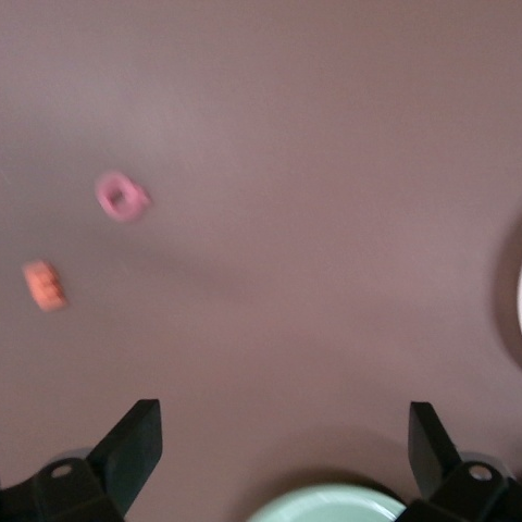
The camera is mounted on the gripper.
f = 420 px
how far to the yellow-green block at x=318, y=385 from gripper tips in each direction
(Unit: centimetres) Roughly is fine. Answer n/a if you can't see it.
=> n/a
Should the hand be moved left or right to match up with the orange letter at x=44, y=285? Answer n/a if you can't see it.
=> left
